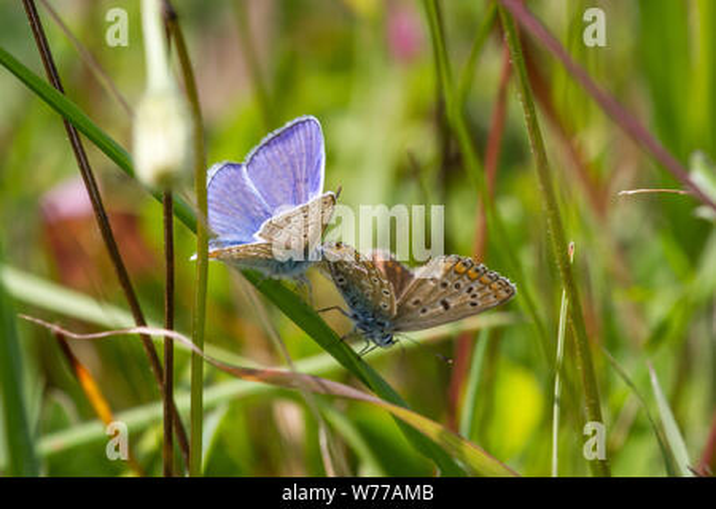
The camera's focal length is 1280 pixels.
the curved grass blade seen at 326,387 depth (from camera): 5 inches
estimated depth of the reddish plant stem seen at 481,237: 7 inches
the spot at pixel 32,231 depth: 9 inches
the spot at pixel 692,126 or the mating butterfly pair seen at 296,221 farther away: the spot at pixel 692,126
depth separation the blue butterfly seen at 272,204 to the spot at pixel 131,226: 4 inches
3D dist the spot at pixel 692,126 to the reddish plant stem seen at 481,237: 2 inches
